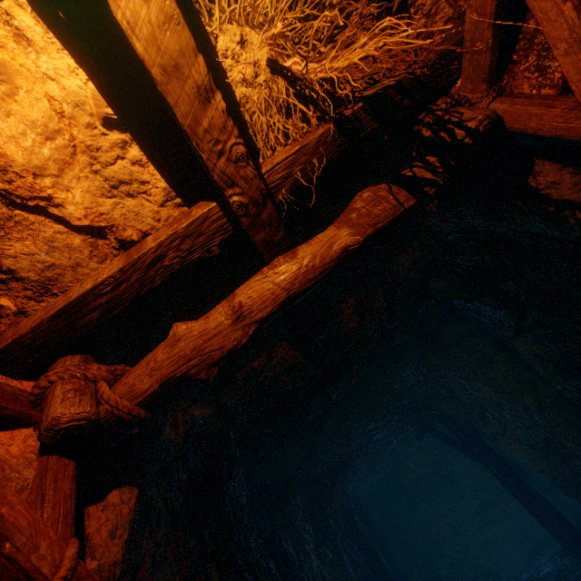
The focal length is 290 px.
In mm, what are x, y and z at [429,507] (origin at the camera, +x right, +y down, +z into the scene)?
(5468, 8531, 11398)

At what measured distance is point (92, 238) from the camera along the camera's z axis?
2.02m

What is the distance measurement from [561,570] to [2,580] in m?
12.6

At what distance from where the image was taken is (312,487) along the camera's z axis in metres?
7.34

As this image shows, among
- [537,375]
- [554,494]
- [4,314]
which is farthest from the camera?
[554,494]

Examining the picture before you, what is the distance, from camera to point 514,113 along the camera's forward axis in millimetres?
2186

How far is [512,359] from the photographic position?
5.17m

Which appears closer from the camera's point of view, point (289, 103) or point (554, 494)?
point (289, 103)

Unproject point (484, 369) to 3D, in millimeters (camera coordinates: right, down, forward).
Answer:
(3896, 1579, 5840)

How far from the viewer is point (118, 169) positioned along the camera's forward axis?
1979mm

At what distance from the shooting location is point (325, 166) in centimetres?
231

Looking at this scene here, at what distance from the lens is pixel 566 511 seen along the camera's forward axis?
9859 millimetres

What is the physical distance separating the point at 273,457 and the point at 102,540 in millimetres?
4030

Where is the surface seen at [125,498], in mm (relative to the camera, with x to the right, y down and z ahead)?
(-1342, 1696, 2365)

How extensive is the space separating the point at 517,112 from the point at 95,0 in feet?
9.00

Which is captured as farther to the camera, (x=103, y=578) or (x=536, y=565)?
(x=536, y=565)

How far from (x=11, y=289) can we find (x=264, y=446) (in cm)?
459

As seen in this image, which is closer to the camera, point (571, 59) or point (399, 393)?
point (571, 59)

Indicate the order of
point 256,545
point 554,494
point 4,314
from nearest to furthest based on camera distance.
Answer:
point 4,314 → point 256,545 → point 554,494

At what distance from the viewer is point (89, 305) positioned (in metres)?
1.99

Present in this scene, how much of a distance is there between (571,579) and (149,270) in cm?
1148

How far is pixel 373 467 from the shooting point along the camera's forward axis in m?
10.1

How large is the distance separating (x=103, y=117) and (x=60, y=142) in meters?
0.30
